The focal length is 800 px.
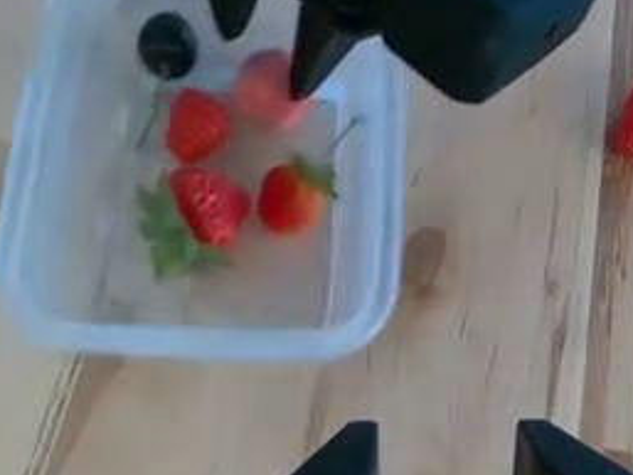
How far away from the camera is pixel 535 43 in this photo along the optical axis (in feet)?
0.67

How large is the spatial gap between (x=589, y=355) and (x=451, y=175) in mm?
87

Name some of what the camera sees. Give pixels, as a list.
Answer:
- clear tupperware (72, 294)

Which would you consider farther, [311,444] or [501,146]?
[501,146]

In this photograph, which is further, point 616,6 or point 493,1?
point 616,6

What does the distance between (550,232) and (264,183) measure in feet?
0.36

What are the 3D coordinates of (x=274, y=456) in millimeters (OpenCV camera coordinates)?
(-14, 75, 269)

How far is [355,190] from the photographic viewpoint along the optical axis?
311 millimetres

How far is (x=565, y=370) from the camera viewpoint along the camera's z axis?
0.920ft

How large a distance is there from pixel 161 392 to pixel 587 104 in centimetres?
20.5

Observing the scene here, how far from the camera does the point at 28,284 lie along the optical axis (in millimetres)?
297

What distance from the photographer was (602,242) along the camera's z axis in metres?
0.30

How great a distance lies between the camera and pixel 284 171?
30.3 cm

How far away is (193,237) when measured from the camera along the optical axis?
0.30m

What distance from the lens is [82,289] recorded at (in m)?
0.29

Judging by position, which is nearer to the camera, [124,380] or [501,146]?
[124,380]

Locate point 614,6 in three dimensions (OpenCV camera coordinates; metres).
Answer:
(0.131, -0.101, 0.353)
